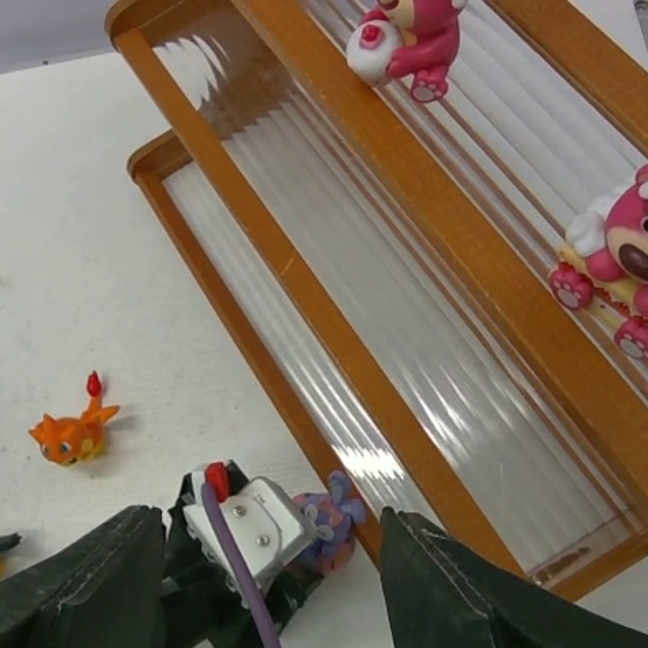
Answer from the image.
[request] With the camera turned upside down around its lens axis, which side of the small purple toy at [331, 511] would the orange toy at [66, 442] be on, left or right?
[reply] right
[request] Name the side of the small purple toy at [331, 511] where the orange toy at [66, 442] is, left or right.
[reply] left
